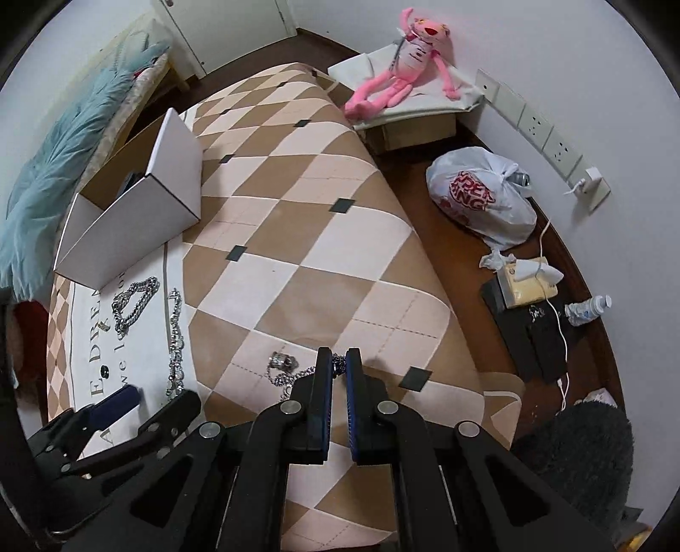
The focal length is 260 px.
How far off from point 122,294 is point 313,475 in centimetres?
24.3

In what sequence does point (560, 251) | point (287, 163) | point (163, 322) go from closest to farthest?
point (163, 322) < point (287, 163) < point (560, 251)

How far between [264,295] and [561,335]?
0.66 m

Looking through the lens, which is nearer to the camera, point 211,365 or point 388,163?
point 211,365

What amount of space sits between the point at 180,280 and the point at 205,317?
1.85 inches

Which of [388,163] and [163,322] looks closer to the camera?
[163,322]

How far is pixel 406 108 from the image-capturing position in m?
0.54

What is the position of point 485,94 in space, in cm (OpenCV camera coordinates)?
(38.7, -51.0, 46.4)

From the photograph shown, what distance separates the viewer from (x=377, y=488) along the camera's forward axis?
4.55 inches

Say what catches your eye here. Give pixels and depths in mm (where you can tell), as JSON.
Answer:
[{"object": "white plastic bag", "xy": [480, 204], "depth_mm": 465}, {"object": "tissue box", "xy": [531, 285], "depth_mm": 454}, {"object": "pink plush toy", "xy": [404, 72], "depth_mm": 544}, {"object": "dark fluffy cushion", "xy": [578, 459]}, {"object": "ring pendant", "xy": [283, 367]}, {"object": "bottle", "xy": [589, 308]}]

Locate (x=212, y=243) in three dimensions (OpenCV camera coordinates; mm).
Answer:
(-100, -36, 191)

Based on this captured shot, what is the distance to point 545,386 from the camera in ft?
1.43

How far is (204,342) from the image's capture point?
0.17 meters

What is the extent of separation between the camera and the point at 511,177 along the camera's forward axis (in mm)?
453

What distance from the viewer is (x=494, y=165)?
1.552ft

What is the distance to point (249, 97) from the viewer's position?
27.0 cm

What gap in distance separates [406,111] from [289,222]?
582 mm

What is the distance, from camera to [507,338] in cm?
49.6
